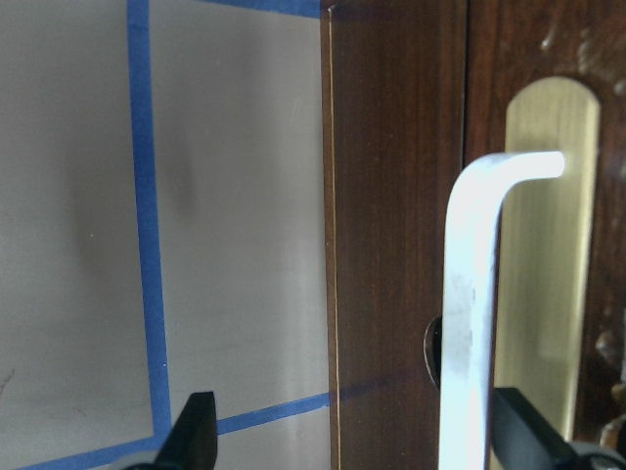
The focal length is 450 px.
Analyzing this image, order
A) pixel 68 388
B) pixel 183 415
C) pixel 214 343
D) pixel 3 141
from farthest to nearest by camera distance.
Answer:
pixel 214 343, pixel 68 388, pixel 3 141, pixel 183 415

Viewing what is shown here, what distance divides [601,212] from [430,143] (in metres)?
0.078

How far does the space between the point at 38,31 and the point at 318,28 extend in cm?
14.2

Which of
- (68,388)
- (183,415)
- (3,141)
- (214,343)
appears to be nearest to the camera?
(183,415)

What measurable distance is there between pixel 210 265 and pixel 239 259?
0.017 metres

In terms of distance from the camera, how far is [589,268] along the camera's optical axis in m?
0.127

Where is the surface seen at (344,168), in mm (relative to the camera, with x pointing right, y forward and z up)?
(16, 252, 38)

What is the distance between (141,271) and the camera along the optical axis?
239mm

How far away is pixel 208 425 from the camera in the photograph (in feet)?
0.444

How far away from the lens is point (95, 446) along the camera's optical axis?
0.241 metres

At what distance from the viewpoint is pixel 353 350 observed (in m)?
0.267

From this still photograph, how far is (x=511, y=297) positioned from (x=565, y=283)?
0.066 ft

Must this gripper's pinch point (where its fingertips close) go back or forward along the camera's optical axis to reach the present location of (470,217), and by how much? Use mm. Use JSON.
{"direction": "back", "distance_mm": 38}

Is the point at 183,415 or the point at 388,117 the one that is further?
the point at 388,117

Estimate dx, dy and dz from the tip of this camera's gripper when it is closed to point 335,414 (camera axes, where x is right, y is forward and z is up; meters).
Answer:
(0.000, 0.137, -0.059)

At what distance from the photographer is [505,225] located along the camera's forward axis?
14.8 centimetres

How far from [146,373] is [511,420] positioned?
19.1cm

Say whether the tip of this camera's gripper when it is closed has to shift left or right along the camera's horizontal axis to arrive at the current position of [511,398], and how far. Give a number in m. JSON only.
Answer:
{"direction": "right", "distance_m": 0.046}

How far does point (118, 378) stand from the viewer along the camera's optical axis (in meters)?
0.242

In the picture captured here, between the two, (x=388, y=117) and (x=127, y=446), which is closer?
(x=388, y=117)

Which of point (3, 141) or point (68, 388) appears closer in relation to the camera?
point (3, 141)

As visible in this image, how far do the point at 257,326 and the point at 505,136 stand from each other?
0.585ft

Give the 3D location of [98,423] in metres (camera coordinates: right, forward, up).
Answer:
(-0.115, 0.240, -0.099)

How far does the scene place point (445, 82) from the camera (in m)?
0.176

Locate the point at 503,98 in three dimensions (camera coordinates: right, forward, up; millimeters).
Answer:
(63, 151, 46)

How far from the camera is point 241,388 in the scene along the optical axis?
0.274 metres

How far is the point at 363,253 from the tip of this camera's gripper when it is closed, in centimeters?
9.9
